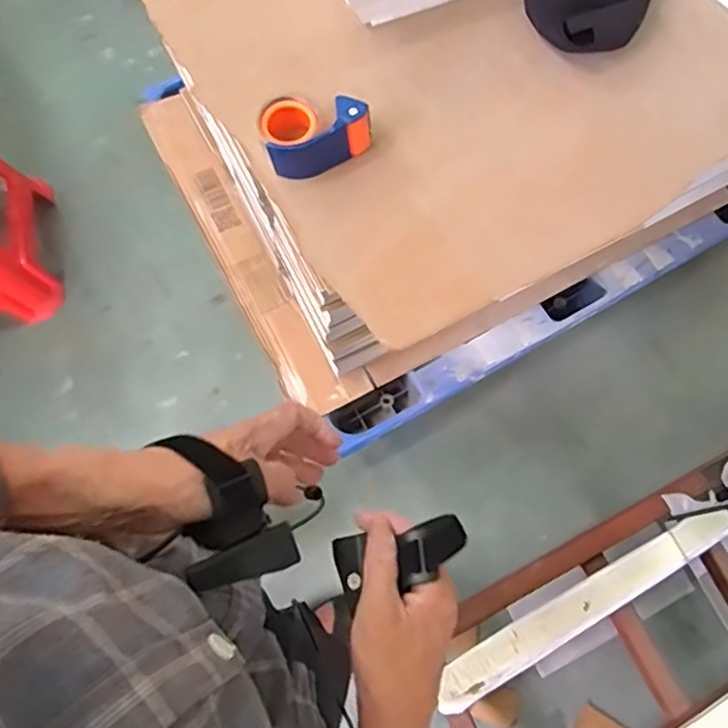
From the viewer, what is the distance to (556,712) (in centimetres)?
129.0

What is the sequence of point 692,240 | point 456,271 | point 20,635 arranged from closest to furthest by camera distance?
point 20,635, point 456,271, point 692,240

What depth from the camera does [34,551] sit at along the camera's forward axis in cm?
30.3

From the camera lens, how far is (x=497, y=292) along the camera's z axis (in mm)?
805

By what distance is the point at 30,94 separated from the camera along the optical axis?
1.832m

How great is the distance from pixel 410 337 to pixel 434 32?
0.479m

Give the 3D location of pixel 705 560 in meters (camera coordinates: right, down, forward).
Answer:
(0.811, 0.462, 1.462)

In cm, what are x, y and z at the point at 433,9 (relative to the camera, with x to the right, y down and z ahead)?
(10.6, -53.6, 92.2)

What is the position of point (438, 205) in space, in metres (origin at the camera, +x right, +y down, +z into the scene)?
(0.102, -0.216, 0.840)

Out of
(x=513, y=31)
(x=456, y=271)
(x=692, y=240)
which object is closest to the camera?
(x=456, y=271)

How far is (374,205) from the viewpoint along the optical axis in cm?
85.3

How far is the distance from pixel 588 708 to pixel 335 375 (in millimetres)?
901

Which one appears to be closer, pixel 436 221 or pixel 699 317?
pixel 436 221

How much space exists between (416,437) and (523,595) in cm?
41.0

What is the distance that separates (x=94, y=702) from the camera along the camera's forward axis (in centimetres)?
24.8

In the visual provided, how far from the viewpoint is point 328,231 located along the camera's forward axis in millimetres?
847

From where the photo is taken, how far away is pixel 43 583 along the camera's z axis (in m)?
0.287

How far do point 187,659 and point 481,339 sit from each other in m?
1.101

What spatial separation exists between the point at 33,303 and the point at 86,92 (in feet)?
2.232

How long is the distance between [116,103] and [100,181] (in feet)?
1.189

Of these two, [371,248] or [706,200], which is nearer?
[371,248]

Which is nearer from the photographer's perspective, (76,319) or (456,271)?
(456,271)

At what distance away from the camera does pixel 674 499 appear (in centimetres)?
119.0
